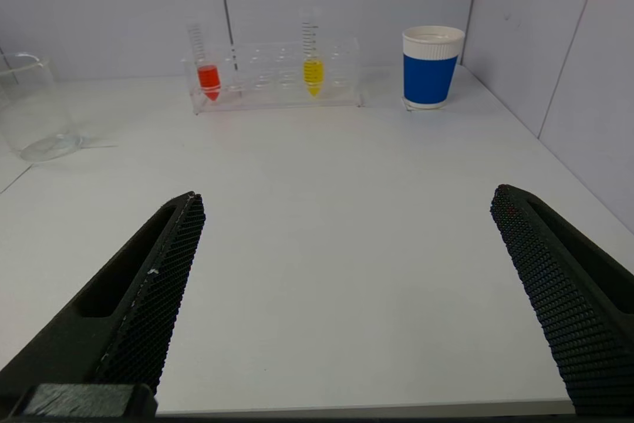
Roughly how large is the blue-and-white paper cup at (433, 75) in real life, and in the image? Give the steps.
Real size ≈ 10.9 cm
Endpoints: (433, 26), (433, 108)
Size in pixels = 108 − 26 = 82 px
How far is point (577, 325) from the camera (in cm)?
8.2
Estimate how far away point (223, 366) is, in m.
0.23
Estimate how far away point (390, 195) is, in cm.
36.6
